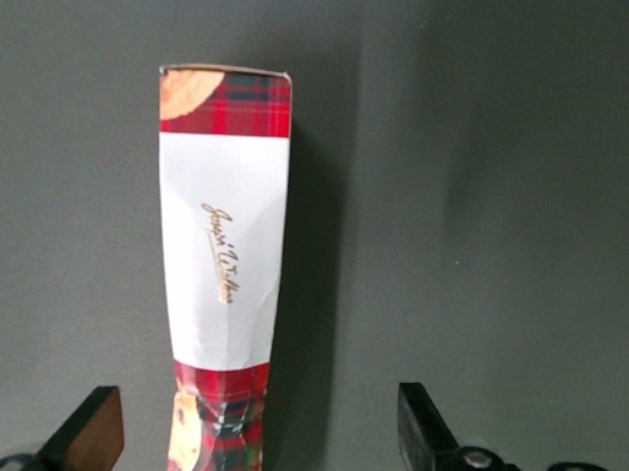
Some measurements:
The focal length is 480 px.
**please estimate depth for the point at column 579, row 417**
Around 0.257m.

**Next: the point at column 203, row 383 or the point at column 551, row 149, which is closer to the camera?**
The point at column 203, row 383.

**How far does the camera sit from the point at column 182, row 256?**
Around 0.146m.

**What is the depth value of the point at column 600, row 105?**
Around 0.229m.

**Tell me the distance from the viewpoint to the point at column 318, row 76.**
Around 0.216m.

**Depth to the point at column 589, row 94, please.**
Around 0.228m.

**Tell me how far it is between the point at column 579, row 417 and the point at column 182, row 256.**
Around 0.231m.

